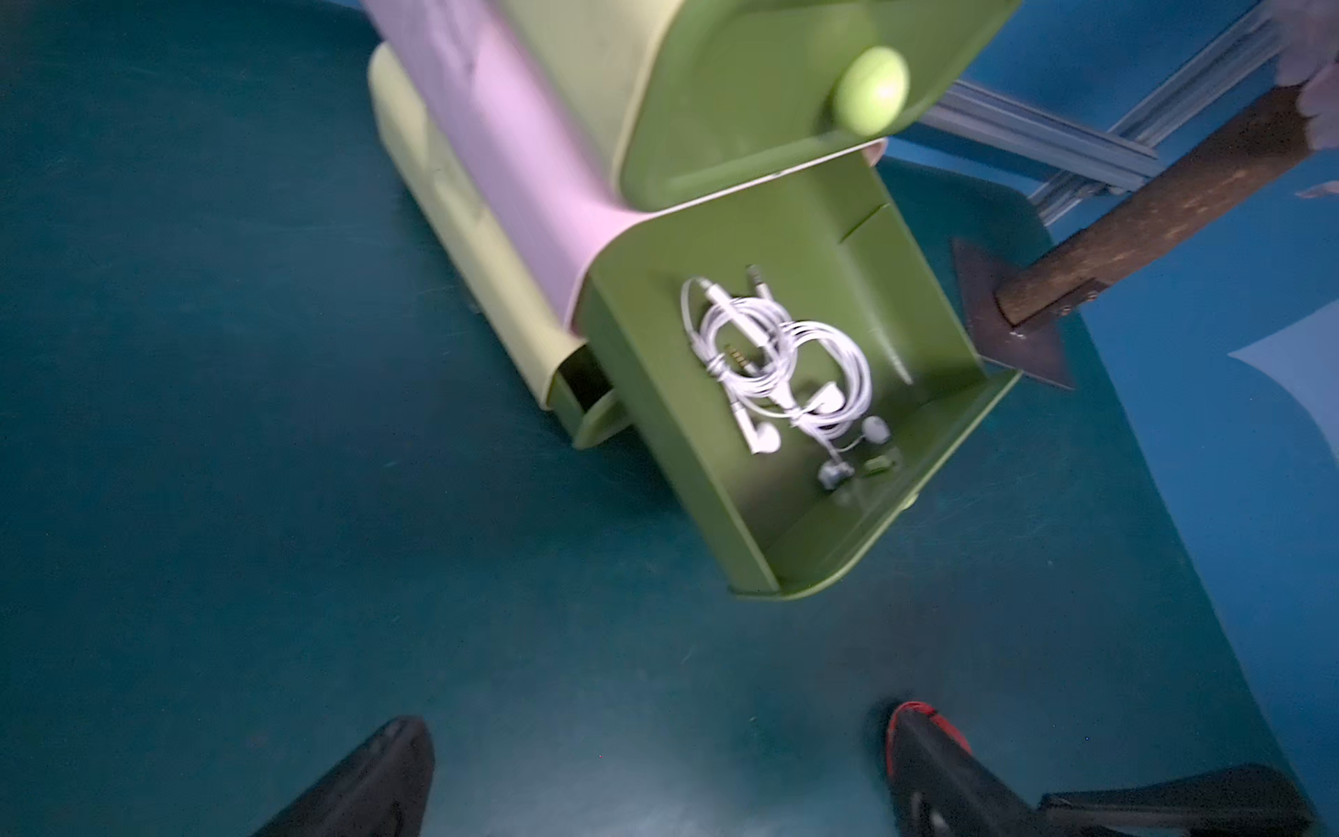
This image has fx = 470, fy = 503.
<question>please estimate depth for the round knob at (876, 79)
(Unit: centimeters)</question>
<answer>roughly 15 cm</answer>
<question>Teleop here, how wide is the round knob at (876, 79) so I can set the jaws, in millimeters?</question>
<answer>roughly 23 mm</answer>
